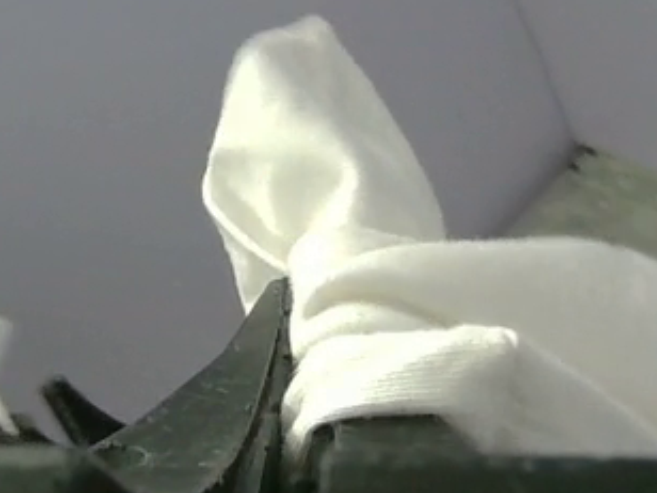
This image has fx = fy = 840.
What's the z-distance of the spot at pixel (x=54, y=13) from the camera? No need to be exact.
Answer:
about 66cm
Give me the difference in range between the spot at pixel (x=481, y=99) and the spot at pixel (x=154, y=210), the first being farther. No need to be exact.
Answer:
about 15cm
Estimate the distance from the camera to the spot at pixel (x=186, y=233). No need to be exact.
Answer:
about 79cm
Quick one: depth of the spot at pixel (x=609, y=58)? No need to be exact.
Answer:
about 82cm
